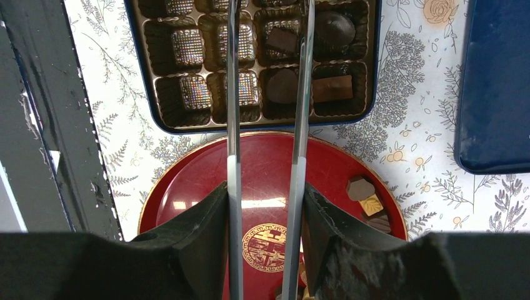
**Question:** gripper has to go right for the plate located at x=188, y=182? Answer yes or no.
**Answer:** no

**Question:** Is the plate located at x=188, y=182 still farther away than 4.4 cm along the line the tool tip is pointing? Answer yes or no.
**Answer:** yes

